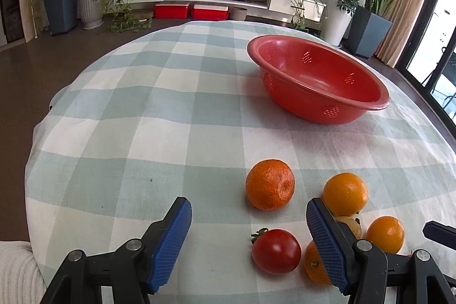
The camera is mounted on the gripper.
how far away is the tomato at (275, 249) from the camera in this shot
0.124 metres
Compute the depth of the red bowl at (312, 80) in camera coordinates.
0.334 metres
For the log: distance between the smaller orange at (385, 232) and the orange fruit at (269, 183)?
0.105 metres
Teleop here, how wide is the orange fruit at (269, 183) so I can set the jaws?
0.037 metres
